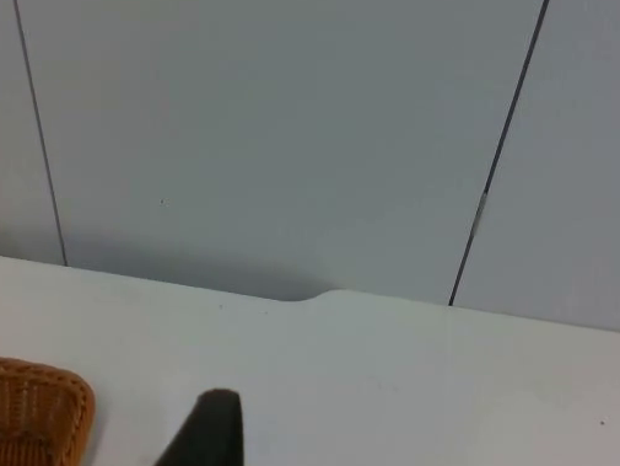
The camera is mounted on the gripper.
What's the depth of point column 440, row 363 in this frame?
0.70 metres
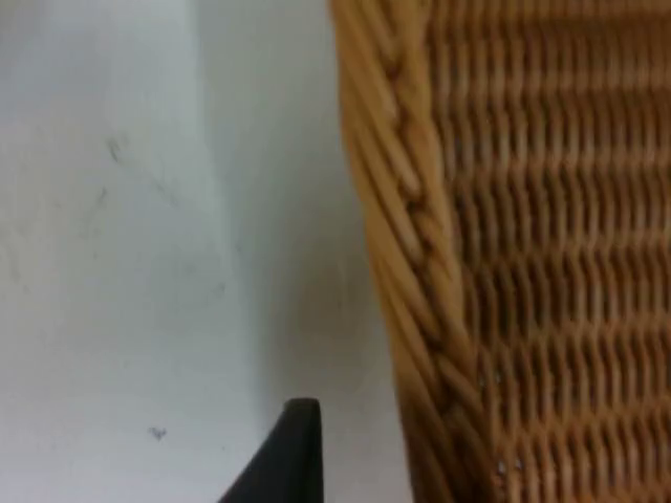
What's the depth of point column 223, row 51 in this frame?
0.18 metres
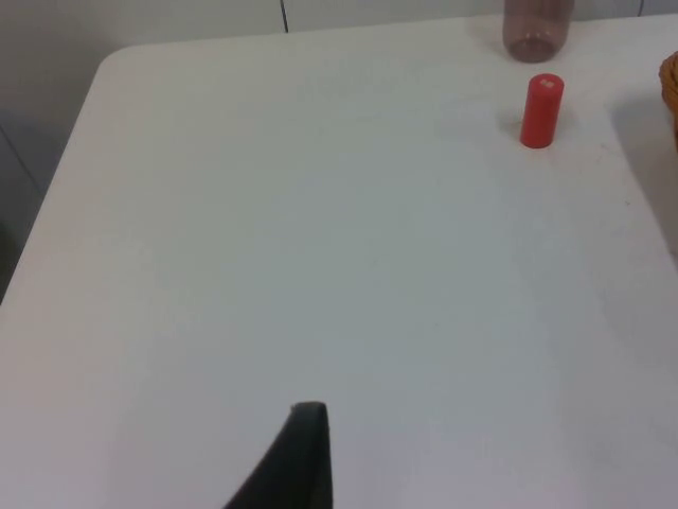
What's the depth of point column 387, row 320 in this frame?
0.48 metres
